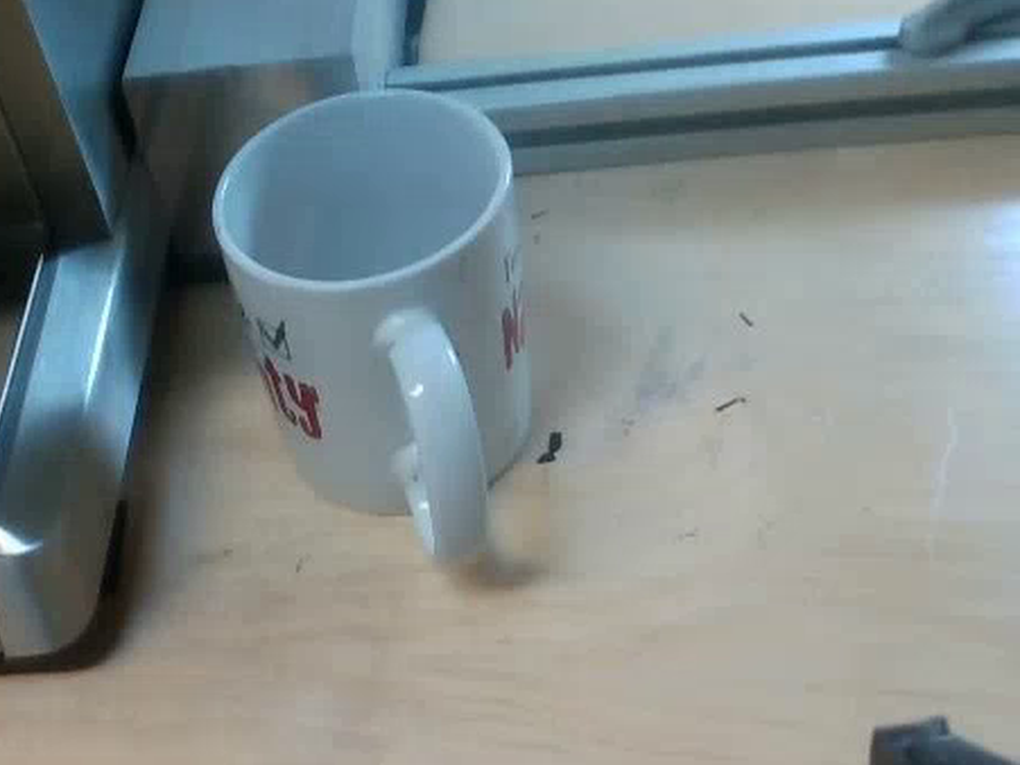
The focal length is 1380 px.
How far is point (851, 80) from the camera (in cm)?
47.4
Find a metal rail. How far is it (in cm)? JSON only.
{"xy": [704, 93], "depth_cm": 48.3}
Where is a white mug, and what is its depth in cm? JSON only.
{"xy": [376, 308], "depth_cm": 35.4}
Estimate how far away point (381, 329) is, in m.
0.36
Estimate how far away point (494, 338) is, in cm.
38.3
